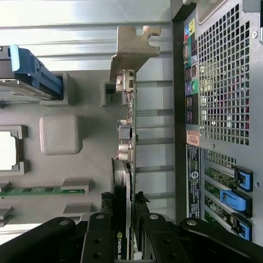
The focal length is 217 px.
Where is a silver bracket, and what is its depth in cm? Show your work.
Pixel: (131, 46)
Edges: (116, 53), (158, 54)
Size in pixels = √((158 - 116)² + (54 - 53)²) = 42 px
True size ≈ 2.2 cm
Distance = focal length × true size / size in pixels = 217 × 2.2 / 42 = 11.4 cm
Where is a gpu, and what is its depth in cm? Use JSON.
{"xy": [125, 137], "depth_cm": 14.9}
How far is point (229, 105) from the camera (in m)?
0.188
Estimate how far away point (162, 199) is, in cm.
31.2
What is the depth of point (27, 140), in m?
0.292
